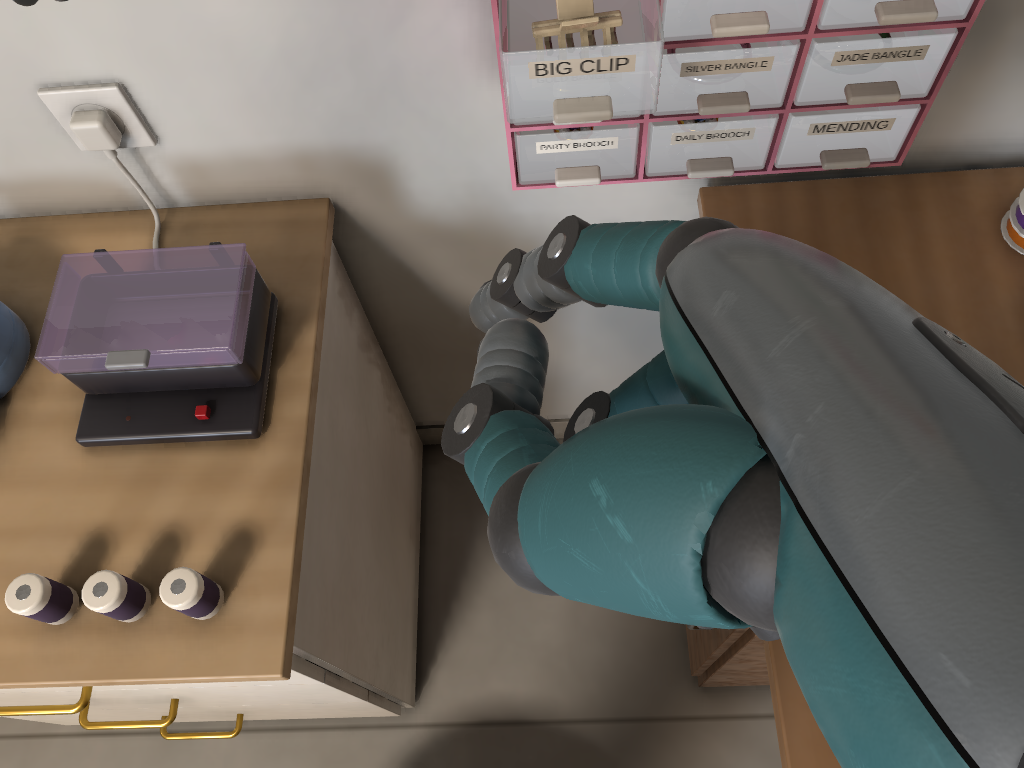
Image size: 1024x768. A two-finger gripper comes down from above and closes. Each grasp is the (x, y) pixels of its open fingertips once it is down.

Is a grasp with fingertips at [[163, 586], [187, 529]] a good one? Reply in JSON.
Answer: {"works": false, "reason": "slips"}

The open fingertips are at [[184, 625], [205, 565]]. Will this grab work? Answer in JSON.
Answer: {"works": true}

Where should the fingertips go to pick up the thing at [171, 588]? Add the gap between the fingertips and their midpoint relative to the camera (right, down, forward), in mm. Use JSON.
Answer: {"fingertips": [[175, 624], [211, 566]], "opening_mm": 57, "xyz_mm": [-287, 190, 743]}

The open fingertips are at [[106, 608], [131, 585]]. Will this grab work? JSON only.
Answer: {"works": false, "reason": "too_narrow"}

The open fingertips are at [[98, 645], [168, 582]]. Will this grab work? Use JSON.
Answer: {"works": false, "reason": "slips"}

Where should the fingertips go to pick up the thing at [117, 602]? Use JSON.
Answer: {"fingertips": [[101, 627], [135, 568]]}

